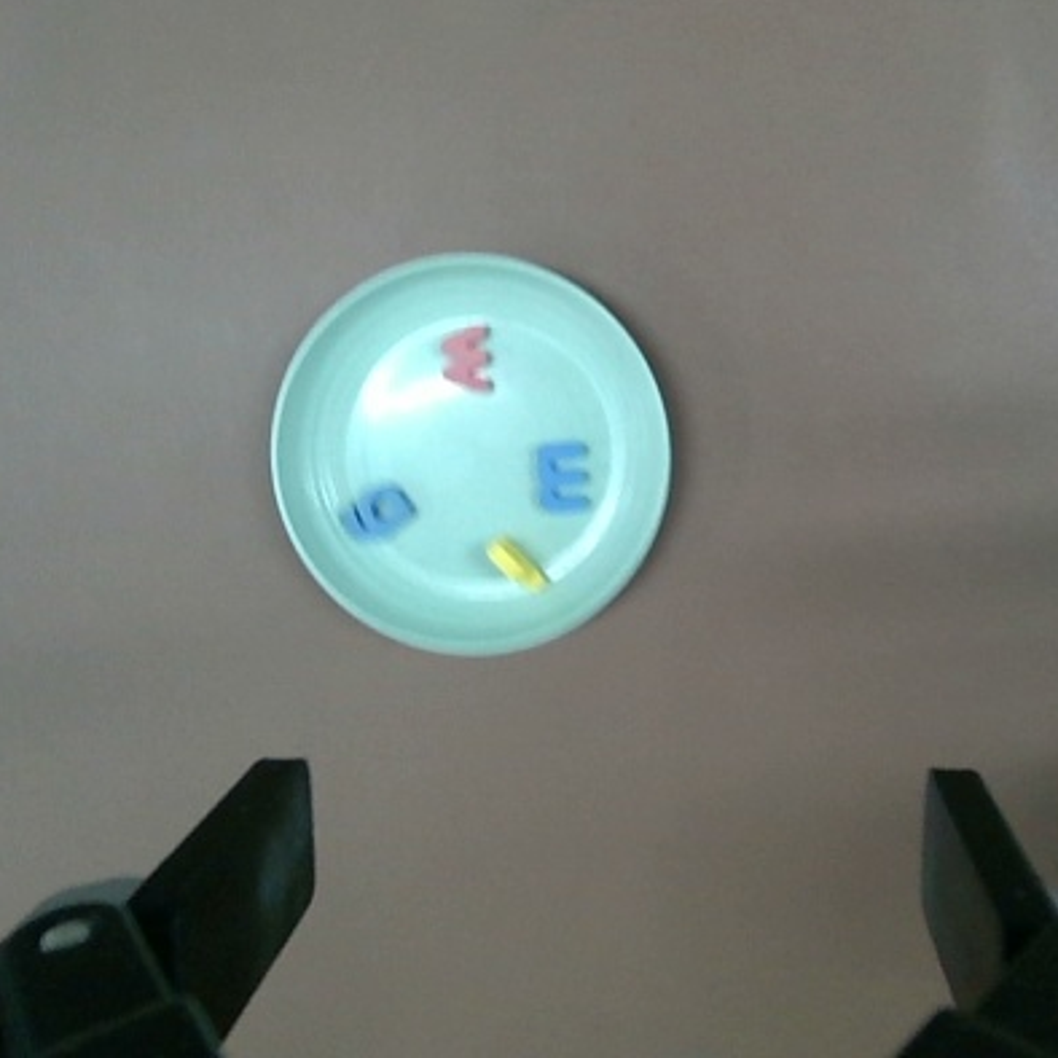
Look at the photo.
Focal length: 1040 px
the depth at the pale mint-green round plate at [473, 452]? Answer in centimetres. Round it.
roughly 54 centimetres
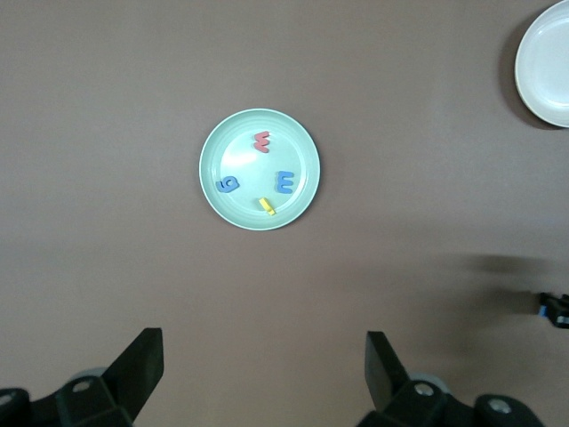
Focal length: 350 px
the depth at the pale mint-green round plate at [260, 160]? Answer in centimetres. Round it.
roughly 59 centimetres
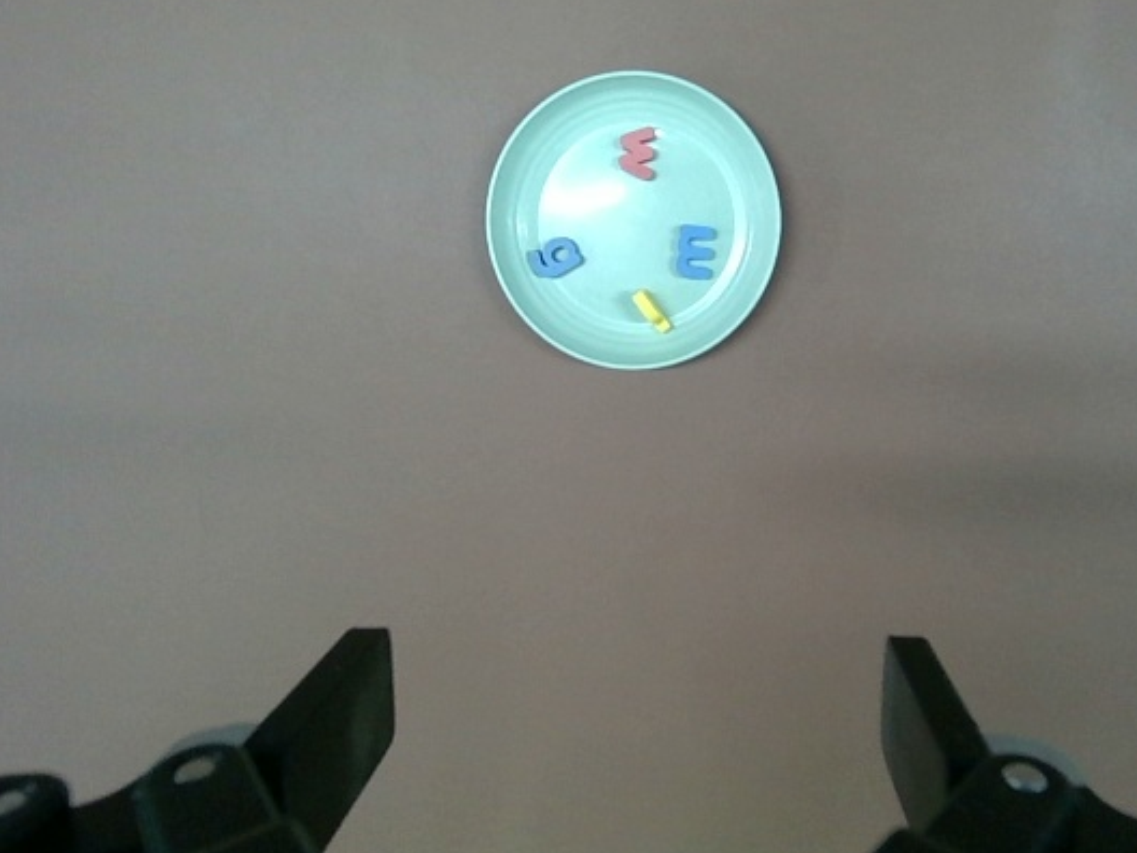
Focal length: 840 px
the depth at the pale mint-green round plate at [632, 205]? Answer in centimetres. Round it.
roughly 58 centimetres
